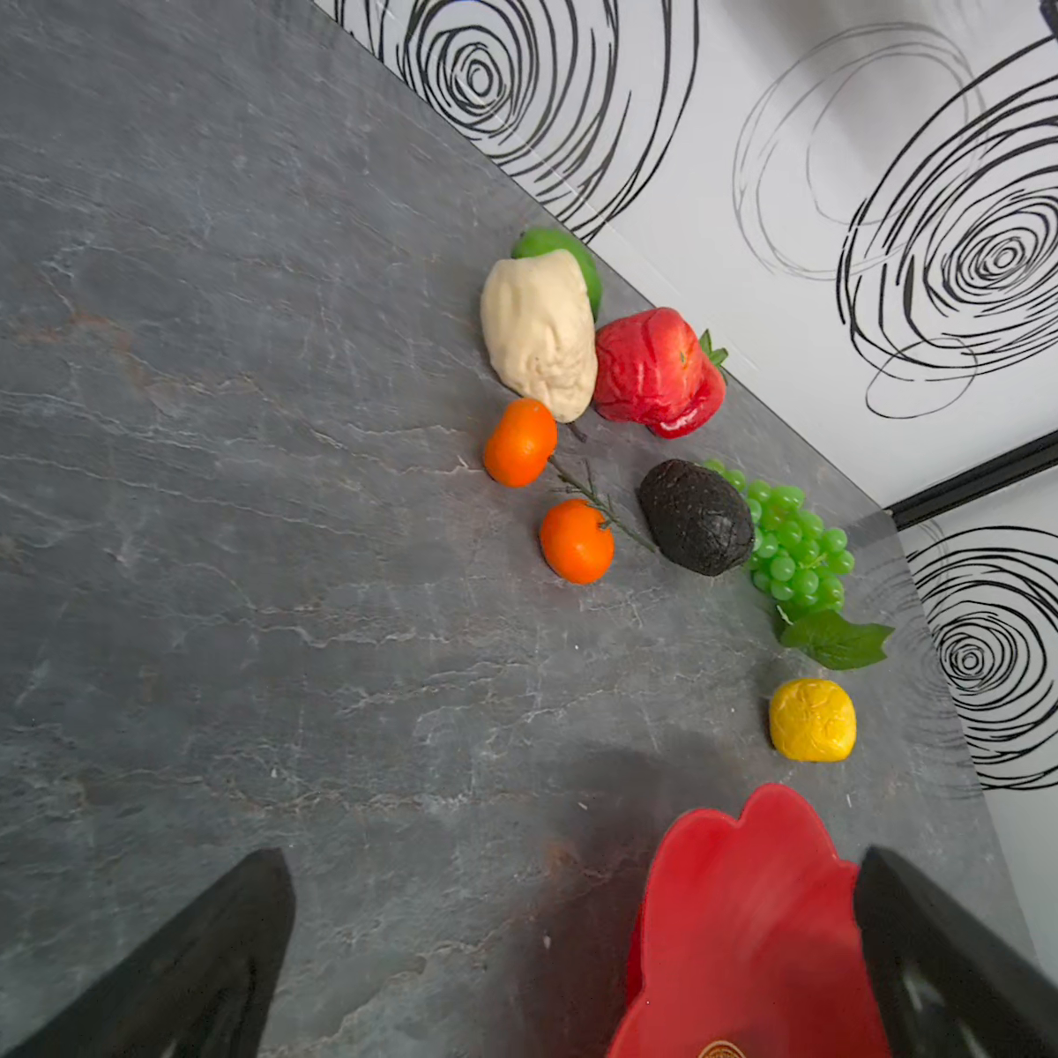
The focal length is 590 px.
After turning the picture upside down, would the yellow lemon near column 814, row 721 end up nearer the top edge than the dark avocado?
yes
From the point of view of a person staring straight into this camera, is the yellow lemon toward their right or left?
left
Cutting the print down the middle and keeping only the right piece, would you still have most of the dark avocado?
yes
